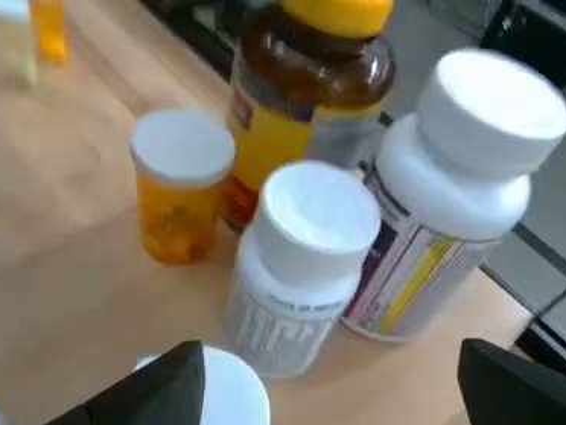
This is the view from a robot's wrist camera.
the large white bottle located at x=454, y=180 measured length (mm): 136
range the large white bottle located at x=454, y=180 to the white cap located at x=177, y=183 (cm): 11
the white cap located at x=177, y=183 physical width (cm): 4
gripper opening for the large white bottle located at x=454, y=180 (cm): 6
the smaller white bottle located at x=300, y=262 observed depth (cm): 17
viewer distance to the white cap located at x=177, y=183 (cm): 21
